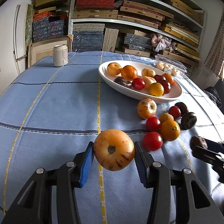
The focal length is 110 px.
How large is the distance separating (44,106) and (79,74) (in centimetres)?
17.2

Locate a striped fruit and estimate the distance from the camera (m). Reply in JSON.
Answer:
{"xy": [146, 108], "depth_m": 0.183}

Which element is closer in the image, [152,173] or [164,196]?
[164,196]

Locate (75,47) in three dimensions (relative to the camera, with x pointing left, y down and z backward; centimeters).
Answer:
(48.0, -84.1, -113.9)

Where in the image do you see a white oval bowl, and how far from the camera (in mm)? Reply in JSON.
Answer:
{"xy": [140, 97], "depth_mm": 207}

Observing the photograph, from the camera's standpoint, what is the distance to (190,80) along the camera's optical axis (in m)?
0.47

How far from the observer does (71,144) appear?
0.15 metres

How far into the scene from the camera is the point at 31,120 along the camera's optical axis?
0.543 feet

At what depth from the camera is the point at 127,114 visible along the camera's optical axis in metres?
0.21

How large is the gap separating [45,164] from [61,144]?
42mm

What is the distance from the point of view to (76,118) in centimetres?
18.5

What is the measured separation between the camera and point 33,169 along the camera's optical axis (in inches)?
4.05

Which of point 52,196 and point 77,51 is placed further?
point 77,51

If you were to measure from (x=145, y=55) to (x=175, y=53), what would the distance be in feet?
1.42

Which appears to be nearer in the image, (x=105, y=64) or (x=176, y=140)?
(x=176, y=140)

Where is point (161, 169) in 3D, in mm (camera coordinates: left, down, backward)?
(-37, 43, -65)

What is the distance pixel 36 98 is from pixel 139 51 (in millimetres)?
1365

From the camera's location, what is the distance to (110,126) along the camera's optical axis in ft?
0.59

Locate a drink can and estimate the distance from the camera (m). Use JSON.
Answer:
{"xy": [60, 55], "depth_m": 0.337}

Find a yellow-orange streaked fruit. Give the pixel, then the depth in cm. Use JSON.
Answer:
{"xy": [113, 150], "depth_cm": 10.2}

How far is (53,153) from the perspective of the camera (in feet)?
0.42
